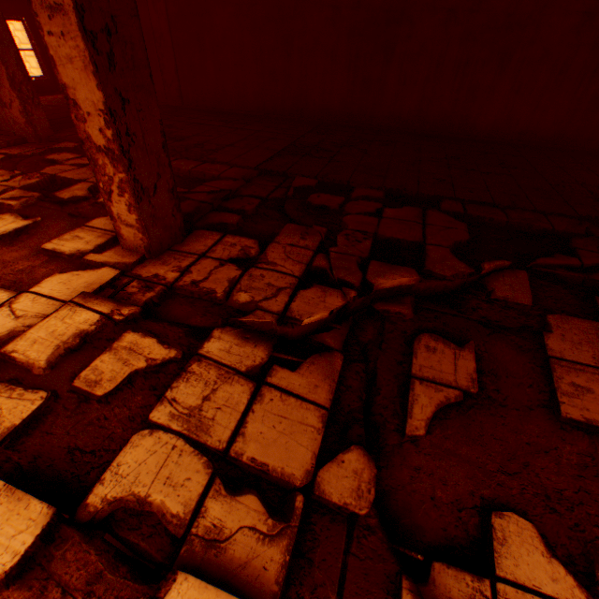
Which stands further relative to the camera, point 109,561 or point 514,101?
point 514,101

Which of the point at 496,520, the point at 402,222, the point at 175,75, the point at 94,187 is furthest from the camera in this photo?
the point at 175,75

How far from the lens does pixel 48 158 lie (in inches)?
213

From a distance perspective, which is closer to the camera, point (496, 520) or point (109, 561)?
point (109, 561)

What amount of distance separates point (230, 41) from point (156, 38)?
2.42m

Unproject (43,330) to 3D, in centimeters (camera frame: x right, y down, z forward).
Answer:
(-184, 23, 215)

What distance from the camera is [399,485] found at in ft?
6.84

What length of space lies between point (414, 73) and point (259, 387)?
886 centimetres

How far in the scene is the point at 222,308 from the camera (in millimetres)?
2693

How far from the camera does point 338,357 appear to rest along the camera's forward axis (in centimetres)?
254

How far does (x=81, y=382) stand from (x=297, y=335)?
156 centimetres

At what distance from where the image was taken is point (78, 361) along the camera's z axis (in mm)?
2094

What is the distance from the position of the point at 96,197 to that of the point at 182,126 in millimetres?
4441

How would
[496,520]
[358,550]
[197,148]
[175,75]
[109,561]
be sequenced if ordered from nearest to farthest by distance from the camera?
[109,561], [358,550], [496,520], [197,148], [175,75]

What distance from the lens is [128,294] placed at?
2695 mm

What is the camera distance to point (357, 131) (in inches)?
319

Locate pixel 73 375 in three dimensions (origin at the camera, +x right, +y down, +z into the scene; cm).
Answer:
(-152, 51, 202)

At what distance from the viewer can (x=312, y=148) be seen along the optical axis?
6.54 m

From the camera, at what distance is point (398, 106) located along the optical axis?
8.03m

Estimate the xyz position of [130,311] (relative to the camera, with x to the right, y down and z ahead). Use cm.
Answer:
(-137, 9, 243)

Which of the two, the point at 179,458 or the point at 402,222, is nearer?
the point at 179,458

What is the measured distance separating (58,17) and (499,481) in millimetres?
4322

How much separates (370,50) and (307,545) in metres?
9.76
